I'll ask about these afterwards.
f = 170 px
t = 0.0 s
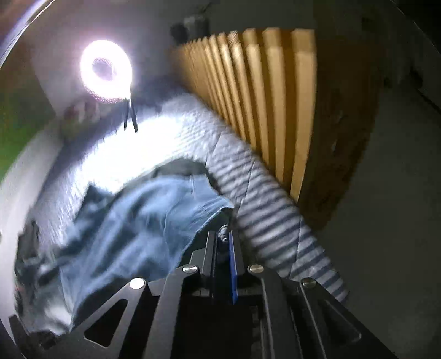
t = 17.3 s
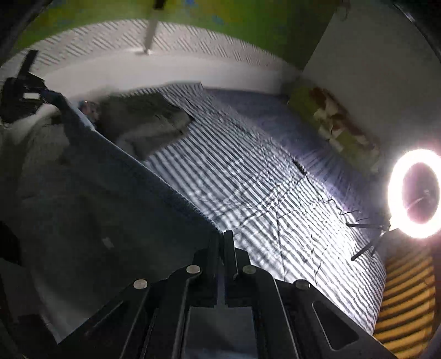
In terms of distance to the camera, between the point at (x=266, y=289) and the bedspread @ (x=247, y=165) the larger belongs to the bedspread @ (x=247, y=165).
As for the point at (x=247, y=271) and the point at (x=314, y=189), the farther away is the point at (x=314, y=189).
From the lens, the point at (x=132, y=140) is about 14 inches away.
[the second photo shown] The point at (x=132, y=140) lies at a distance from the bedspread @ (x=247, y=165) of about 13 inches.
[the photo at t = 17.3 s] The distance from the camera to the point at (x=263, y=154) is 23 inches.
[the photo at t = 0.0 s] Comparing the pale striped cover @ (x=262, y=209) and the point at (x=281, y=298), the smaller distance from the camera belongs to the point at (x=281, y=298).
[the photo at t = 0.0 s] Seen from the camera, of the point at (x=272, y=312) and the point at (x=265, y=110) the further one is the point at (x=265, y=110).
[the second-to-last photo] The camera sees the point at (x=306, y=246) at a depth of 9 inches.
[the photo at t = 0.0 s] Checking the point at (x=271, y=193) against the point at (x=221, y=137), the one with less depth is the point at (x=271, y=193).
